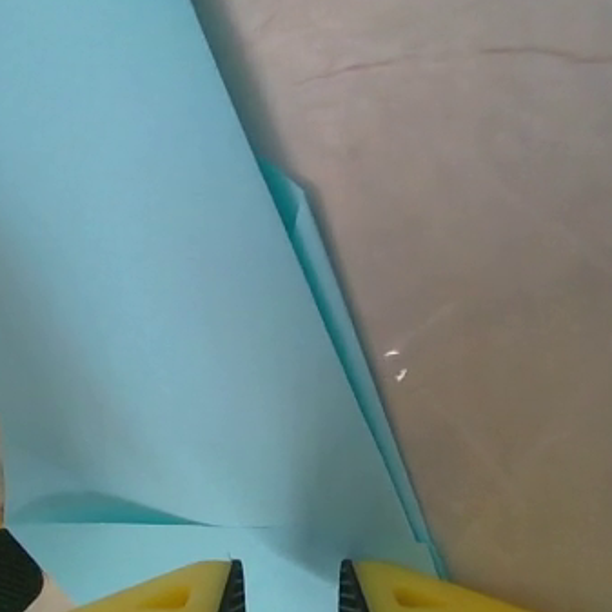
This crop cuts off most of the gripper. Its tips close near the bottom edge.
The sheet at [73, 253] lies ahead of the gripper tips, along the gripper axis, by 37mm.
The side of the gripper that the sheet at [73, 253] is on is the left.
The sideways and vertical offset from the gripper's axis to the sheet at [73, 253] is 34mm left and 34mm up.
